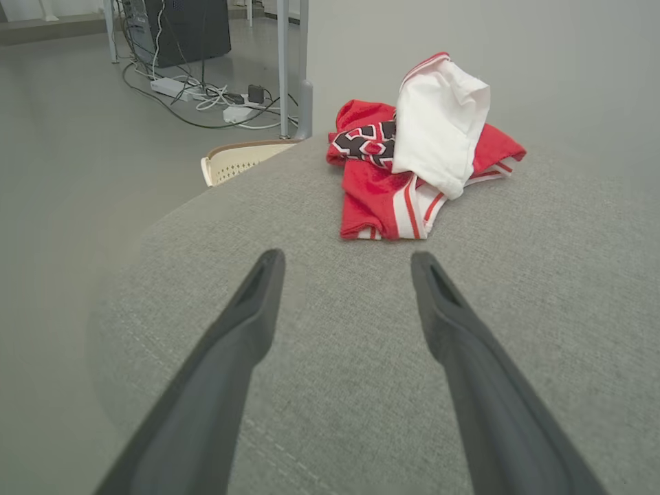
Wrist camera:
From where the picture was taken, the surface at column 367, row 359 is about 7.0 inches away.
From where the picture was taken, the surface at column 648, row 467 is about 5.2 inches away.
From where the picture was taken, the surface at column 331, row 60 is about 34.7 inches away.
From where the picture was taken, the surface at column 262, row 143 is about 35.2 inches away.
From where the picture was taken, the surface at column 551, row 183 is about 11.8 inches away.
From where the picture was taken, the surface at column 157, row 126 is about 56.1 inches away.
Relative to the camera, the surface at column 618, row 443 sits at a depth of 5.5 inches.
